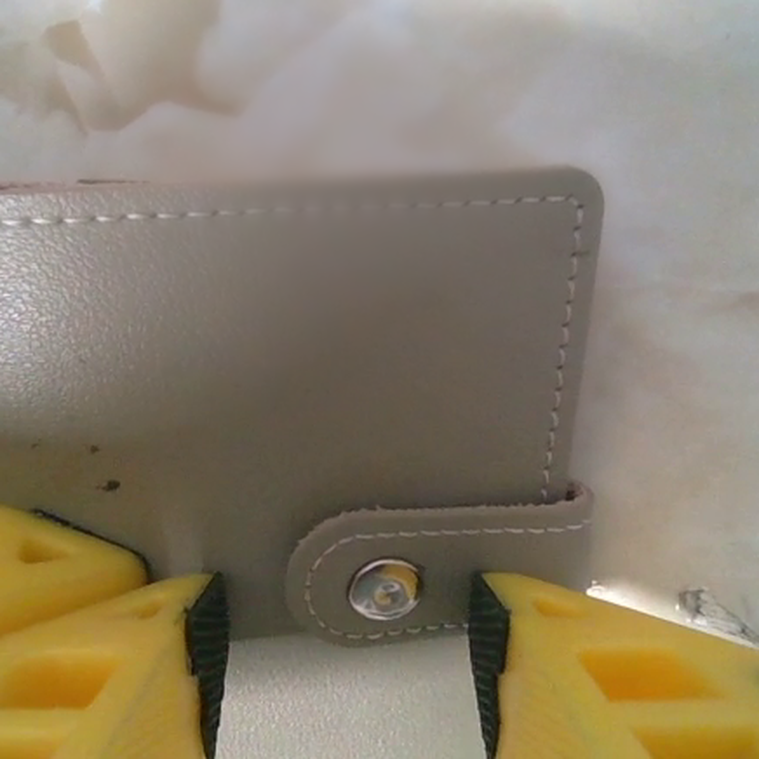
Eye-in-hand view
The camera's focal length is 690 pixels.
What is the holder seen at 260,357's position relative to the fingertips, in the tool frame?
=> 0.010m left; 0.038m up; 0.001m forward
